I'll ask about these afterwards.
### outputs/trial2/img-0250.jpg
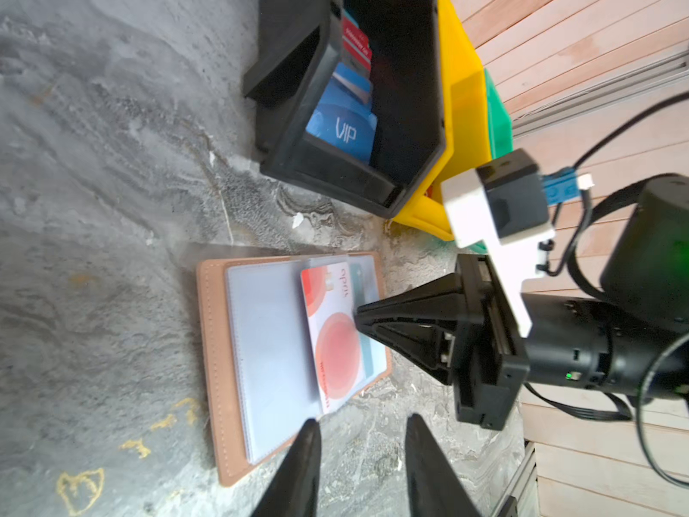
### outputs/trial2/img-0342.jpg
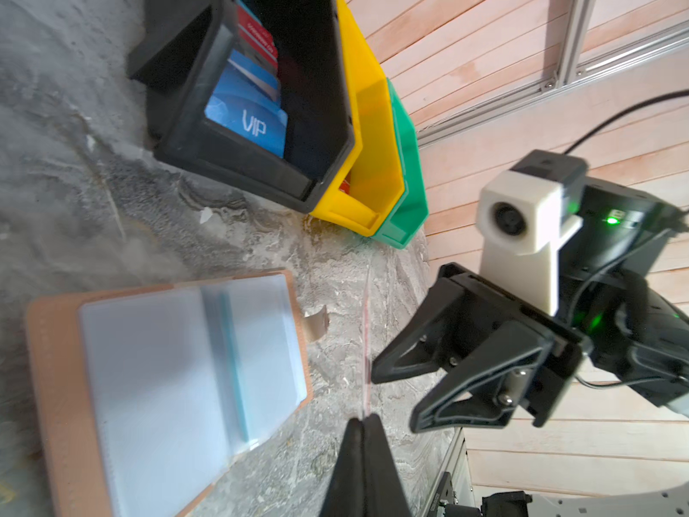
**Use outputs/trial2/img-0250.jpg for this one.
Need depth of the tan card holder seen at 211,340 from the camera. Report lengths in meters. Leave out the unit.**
0.150

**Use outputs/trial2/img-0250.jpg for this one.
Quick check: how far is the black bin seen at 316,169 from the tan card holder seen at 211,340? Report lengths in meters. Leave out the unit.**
0.103

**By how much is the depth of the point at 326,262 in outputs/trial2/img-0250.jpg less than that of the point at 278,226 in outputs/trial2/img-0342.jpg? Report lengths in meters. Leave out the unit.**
0.047

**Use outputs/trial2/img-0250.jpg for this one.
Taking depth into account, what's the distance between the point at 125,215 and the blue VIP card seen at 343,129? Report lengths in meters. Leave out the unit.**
0.148

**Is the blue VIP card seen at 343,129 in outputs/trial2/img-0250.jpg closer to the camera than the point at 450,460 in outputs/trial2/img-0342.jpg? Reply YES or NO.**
YES

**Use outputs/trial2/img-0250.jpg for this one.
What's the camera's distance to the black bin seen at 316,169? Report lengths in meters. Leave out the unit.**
0.174

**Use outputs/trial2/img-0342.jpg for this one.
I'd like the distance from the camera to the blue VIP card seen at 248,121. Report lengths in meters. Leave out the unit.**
0.219

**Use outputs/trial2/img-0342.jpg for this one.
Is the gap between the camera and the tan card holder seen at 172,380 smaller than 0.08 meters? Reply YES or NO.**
NO

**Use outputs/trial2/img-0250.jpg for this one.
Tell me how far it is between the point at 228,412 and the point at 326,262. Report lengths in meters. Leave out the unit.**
0.104

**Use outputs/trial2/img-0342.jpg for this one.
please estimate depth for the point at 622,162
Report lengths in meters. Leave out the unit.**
0.623

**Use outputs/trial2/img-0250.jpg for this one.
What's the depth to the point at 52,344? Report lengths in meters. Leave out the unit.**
0.115

